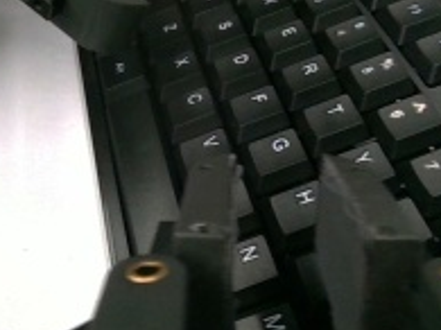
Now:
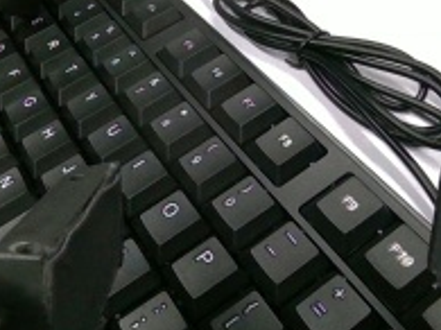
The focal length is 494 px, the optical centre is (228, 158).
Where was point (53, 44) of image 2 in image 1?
[307, 65]
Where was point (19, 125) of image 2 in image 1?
[264, 171]
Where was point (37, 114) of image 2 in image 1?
[288, 161]
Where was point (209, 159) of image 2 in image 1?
out of view
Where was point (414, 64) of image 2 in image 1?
out of view
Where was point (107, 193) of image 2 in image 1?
on the gripper
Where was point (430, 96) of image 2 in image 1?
out of view
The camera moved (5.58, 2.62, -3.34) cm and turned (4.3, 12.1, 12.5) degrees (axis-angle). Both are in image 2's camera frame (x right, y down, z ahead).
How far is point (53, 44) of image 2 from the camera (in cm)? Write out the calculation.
In image 1: (307, 65)
Lens distortion: small
Corrected for the turn = (307, 65) rotated by (-4.3, -12.1, -12.5) degrees = (185, 100)
Disparity in x = 185 - 53 = 132 px
Pixels from centre = 185 - 228 = -43 px
Depth = (focal length × move right - pixels from centre × move ahead) / disparity = (494 × 5.58 - (-43) × (-3.34)) / 132 = (2756.52 - 143.62) / 132 = 2612.9 / 132 = 19.8 cm
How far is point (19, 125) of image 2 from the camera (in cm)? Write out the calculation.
In image 1: (264, 171)
Lens distortion: small
Corrected for the turn = (264, 171) rotated by (-4.3, -12.1, -12.5) degrees = (166, 212)
Disparity in x = 166 - 19 = 147 px
Pixels from centre = 166 - 228 = -62 px
Depth = (focal length × move right - pixels from centre × move ahead) / disparity = (494 × 5.58 - (-62) × (-3.34)) / 147 = (2756.52 - 207.08) / 147 = 2549.44 / 147 = 17.3 cm
